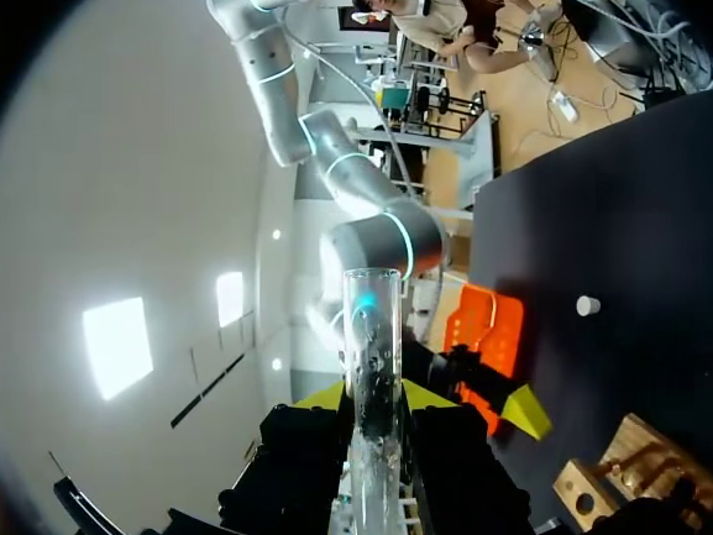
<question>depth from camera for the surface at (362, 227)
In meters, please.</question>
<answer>0.320 meters</answer>
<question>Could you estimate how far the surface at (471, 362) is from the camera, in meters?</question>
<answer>0.188 meters</answer>
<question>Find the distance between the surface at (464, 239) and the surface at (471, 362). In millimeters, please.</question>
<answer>2148 millimeters</answer>
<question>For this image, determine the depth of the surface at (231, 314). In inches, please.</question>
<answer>116.2 inches</answer>
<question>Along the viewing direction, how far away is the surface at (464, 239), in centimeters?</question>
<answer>213.9 centimeters</answer>
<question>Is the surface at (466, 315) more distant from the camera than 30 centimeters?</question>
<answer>Yes</answer>
